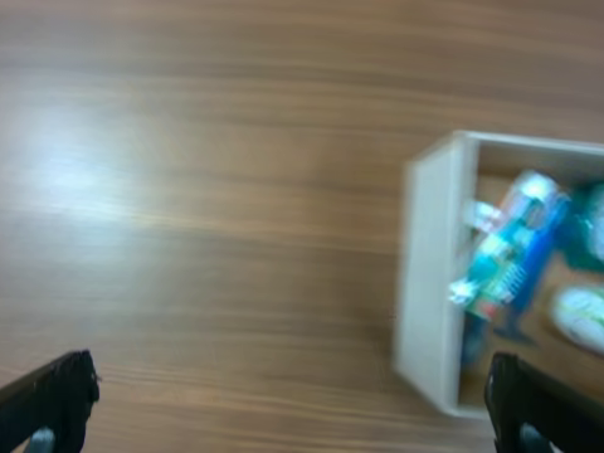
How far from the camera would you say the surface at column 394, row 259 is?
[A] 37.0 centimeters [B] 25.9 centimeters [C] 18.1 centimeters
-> A
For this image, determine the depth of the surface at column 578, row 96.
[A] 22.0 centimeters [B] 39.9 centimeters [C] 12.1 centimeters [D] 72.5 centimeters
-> B
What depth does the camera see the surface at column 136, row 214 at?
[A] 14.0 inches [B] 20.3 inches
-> A
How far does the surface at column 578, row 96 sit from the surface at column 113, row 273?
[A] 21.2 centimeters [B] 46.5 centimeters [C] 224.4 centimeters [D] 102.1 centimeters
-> B
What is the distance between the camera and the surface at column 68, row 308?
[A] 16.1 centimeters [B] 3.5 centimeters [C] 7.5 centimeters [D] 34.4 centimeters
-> D
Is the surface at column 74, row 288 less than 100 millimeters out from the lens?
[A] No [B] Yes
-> A
